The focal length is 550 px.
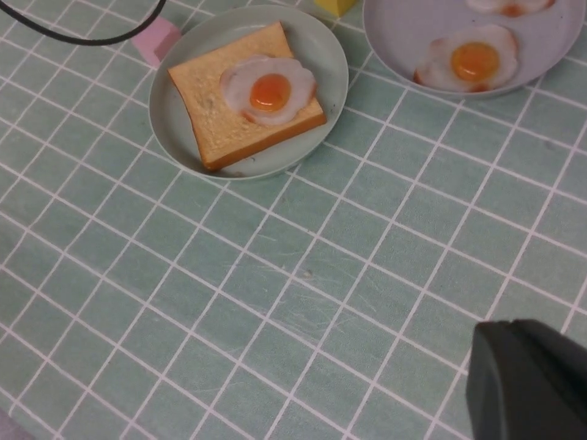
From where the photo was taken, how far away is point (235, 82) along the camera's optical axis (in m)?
0.51

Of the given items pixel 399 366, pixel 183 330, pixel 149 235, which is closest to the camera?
pixel 399 366

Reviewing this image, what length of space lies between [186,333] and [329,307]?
0.12m

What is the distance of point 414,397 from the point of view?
1.301 feet

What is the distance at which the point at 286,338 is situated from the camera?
431 mm

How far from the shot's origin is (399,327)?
0.42 m

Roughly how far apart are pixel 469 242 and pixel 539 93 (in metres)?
0.15

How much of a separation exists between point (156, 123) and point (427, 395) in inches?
13.12

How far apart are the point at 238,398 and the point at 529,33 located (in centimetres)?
39.7

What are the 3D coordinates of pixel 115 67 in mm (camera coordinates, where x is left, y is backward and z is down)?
(184, -578, -158)

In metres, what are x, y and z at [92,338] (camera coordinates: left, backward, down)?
(0.168, -0.461, 0.099)

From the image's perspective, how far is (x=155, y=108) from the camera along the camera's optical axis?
525 millimetres

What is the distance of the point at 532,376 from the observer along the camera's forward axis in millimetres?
90

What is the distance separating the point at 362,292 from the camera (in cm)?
43.4

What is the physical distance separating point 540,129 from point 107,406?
1.361ft

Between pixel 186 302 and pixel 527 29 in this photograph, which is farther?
pixel 527 29

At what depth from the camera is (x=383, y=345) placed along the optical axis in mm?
415

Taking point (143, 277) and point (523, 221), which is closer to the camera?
point (523, 221)

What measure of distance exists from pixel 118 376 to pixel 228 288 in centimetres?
11.2

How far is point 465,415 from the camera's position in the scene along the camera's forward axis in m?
0.39

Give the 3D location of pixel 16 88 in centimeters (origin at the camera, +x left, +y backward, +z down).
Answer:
(29.5, -59.4, -14.0)

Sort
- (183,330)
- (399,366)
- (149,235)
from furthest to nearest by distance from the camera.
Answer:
(149,235) > (183,330) > (399,366)

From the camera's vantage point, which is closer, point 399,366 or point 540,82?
point 399,366
